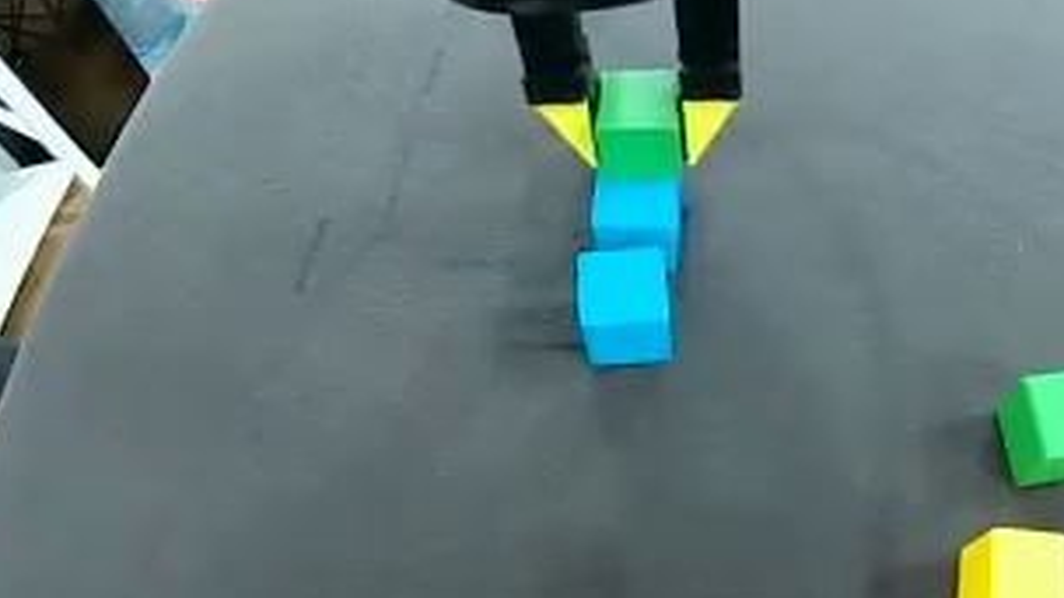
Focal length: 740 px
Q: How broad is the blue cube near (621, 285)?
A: roughly 3.1 cm
